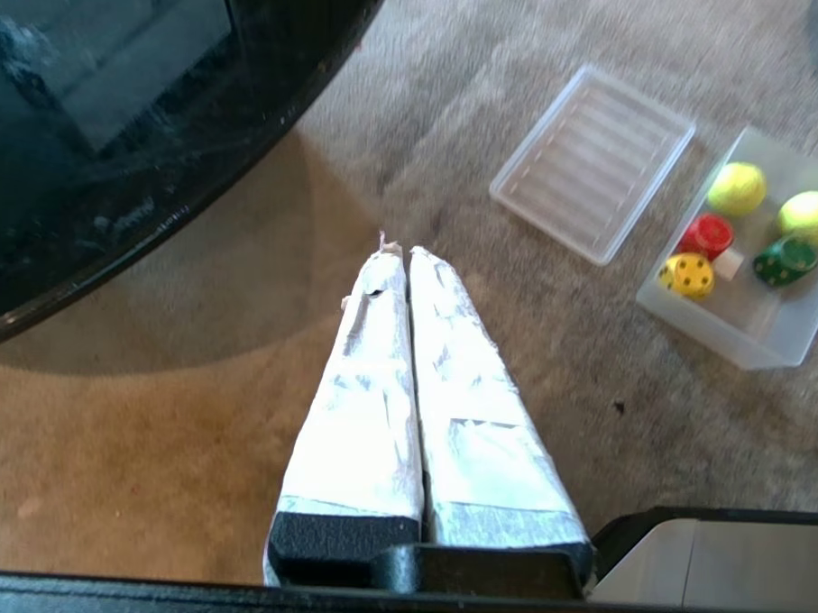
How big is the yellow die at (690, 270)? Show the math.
Physical size ≈ 5.6 cm
Opposite edges: (679, 294), (698, 254)
Size in pixels = √((698 − 679)² + (294 − 254)²) = 44 px
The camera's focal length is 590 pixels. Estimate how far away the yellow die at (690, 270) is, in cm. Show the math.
Depth = focal length × physical size ÷ size in pixels = 590 × 5.6 ÷ 44 = 75.1 cm
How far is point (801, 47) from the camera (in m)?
0.888
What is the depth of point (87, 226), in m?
0.303
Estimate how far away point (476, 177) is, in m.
0.818
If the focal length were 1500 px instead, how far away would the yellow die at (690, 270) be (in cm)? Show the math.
Depth = focal length × physical size ÷ size in pixels = 1500 × 5.6 ÷ 44 = 190.9 cm
